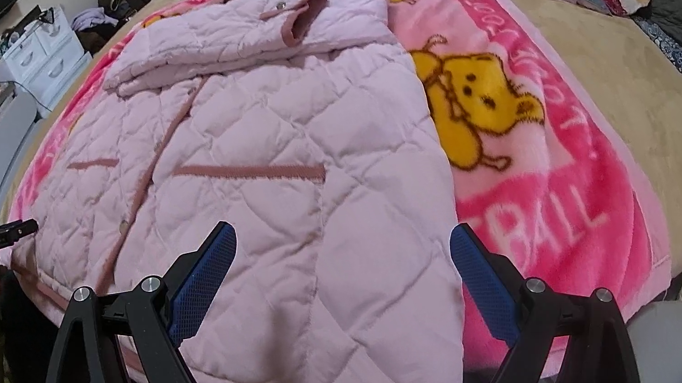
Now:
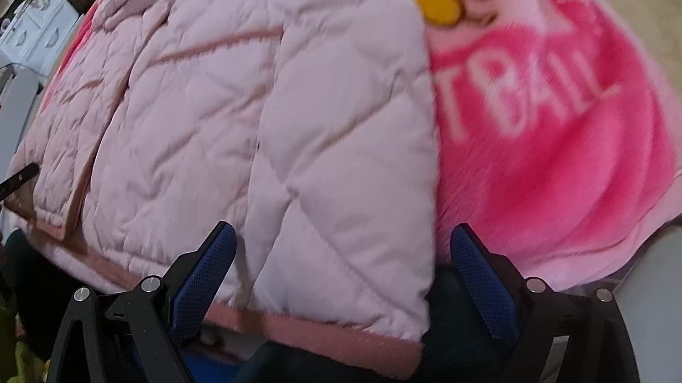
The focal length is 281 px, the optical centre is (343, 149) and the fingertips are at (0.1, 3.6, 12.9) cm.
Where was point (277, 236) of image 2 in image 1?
[342, 371]
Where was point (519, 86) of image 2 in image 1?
[526, 236]
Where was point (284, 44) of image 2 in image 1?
[327, 189]
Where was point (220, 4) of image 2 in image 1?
[252, 116]
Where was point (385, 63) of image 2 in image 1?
[425, 227]
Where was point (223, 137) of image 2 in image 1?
[281, 282]
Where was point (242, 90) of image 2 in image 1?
[293, 236]
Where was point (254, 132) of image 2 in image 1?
[311, 280]
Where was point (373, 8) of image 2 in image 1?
[409, 159]
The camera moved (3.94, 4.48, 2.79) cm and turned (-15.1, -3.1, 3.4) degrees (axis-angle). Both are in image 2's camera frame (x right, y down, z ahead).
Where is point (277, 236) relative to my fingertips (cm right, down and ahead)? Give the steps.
Same point in image 1: (342, 371)
Lens distortion: too large to triangulate
Depth: about 10.8 cm
Right of the camera: about -2.7 cm
Down from the camera: about 3.5 cm
Offset = (right, down, depth) - fingertips = (-2.7, 3.5, 10.8) - (0.1, 3.6, 12.9) = (-2.8, -0.1, -2.1) cm
Between the fingers? maybe
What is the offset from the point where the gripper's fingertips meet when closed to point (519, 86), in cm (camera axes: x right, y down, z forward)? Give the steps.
Same point in image 1: (526, 236)
Lens distortion: too large to triangulate
Depth: about 13.7 cm
Right of the camera: about 10.3 cm
Down from the camera: about -3.7 cm
Offset = (right, down, depth) - fingertips = (10.3, -3.7, 13.7) - (0.1, 3.6, 12.9) = (10.2, -7.3, 0.8) cm
Between the fingers? no
